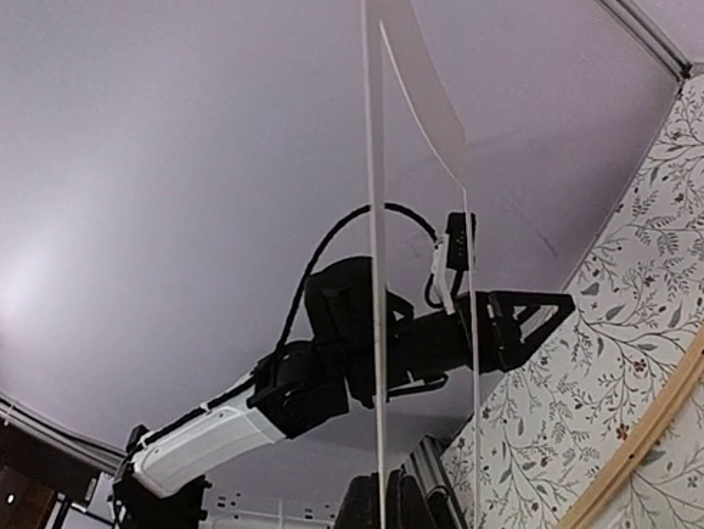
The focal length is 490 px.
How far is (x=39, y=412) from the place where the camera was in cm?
68.9

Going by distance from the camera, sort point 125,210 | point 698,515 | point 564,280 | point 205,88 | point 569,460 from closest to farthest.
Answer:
point 698,515
point 569,460
point 205,88
point 125,210
point 564,280

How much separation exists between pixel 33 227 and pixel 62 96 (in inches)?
7.33

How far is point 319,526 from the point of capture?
522 millimetres

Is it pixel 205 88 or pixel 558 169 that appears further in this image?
pixel 558 169

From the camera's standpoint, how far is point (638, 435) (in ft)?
1.316

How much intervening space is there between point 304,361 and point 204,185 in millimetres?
288

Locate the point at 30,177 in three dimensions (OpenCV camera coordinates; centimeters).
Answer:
(-44.0, -11.4, 56.2)

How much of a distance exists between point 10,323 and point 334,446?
1.809 feet

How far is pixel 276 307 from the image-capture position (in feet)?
2.171

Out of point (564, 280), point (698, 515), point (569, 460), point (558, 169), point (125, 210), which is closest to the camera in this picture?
point (698, 515)

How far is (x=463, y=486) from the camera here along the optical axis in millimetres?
641

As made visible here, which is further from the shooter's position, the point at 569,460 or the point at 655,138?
the point at 655,138

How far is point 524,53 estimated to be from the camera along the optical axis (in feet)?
1.911

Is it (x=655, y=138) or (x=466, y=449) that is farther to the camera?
(x=466, y=449)

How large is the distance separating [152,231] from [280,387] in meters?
0.313

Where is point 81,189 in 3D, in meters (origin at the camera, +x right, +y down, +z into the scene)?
(-0.362, -0.095, 0.579)

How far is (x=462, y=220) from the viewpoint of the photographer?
1.471 ft

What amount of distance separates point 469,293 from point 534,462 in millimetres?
287

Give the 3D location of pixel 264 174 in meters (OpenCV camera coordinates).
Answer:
(-0.110, -0.112, 0.599)

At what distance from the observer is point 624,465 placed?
401 millimetres

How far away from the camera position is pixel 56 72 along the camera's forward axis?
520 mm

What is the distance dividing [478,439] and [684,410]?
1.067ft
